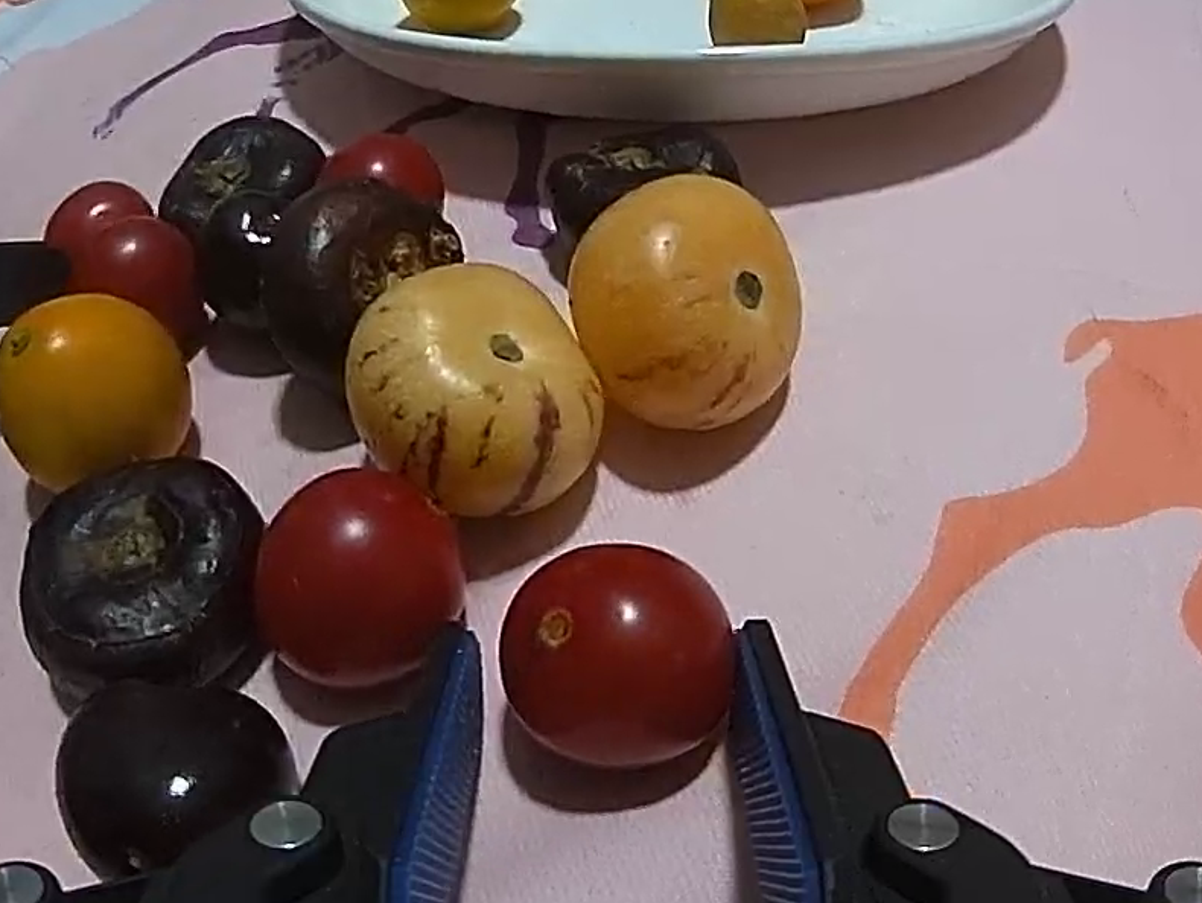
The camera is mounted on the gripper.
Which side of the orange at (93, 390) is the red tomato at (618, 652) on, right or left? right
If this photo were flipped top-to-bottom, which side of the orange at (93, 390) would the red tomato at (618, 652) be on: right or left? right
